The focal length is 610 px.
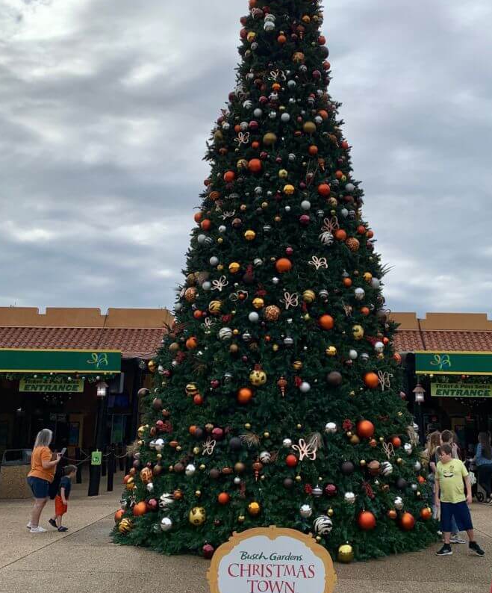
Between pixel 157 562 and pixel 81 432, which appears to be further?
pixel 81 432

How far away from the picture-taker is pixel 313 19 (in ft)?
26.5

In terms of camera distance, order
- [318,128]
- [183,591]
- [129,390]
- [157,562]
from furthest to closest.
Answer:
[129,390], [318,128], [157,562], [183,591]

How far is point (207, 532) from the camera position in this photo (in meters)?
6.69

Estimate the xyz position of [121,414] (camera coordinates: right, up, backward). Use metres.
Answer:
(-4.39, -4.16, -22.06)

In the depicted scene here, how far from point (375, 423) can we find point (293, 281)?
1.90 metres

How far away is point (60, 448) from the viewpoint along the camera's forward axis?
21.6m

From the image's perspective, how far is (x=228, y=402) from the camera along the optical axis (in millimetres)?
6931

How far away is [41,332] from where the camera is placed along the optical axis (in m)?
20.4

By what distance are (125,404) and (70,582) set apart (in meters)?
13.4

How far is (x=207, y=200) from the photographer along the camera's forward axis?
7.95 meters

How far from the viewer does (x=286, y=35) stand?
7.91 meters

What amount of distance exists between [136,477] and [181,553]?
1.20 metres

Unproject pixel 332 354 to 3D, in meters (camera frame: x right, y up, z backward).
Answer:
(1.00, -0.66, -7.01)

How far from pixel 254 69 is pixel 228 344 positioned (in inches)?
144

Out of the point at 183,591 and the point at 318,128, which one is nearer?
the point at 183,591

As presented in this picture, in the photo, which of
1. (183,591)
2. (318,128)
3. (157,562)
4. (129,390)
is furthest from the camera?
(129,390)

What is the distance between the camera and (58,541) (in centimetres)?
791

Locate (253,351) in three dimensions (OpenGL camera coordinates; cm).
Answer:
(9, -63, -709)

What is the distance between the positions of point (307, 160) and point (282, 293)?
1801mm

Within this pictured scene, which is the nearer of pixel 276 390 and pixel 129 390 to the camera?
pixel 276 390

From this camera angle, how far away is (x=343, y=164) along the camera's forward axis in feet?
26.1

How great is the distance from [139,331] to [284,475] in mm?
14943
